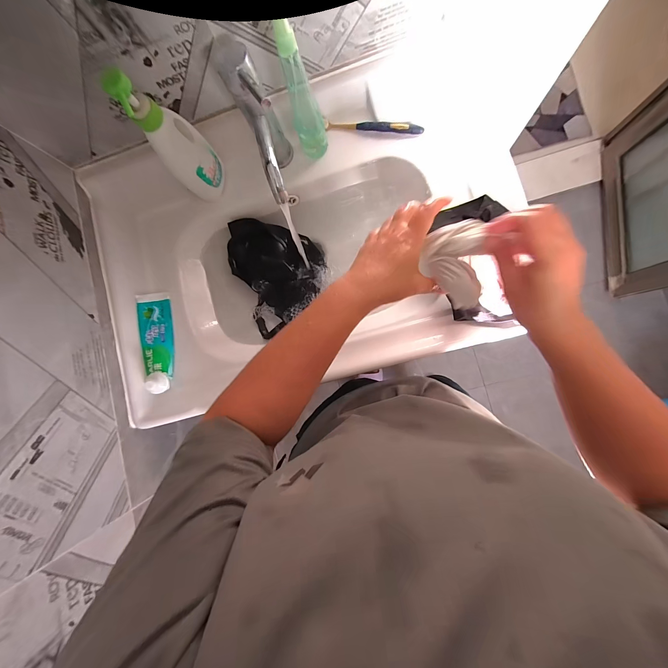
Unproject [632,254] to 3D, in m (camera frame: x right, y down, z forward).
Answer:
(1.105, -0.295, 1.075)

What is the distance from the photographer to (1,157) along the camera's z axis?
0.403 meters

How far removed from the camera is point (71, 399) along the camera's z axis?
412 mm

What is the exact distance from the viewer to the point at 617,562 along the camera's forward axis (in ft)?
0.498

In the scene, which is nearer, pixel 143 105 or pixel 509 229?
pixel 509 229

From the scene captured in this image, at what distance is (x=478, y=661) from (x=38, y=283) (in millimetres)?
593

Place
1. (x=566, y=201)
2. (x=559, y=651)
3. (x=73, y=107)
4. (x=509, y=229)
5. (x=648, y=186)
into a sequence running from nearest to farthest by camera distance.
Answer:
1. (x=559, y=651)
2. (x=509, y=229)
3. (x=73, y=107)
4. (x=648, y=186)
5. (x=566, y=201)

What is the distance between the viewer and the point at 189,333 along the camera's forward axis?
1.758 ft

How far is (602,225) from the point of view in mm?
1174

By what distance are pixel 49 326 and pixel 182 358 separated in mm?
182

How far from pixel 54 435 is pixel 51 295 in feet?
0.649

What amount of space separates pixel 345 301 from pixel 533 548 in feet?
0.757

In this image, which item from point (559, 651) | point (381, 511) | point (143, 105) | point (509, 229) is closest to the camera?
point (559, 651)

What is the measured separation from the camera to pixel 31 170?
440 millimetres

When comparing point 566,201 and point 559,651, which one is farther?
point 566,201

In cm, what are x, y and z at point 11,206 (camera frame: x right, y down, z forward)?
(-44.2, -17.5, 39.8)

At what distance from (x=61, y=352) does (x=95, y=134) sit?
1.141ft

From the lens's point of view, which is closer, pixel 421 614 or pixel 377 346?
pixel 421 614

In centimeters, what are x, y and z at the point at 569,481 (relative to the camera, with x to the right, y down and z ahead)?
(15.5, 9.6, 19.1)

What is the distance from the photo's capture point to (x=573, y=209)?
1175 mm

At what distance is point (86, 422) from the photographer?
0.425 meters

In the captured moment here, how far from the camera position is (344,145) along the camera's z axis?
0.512 m
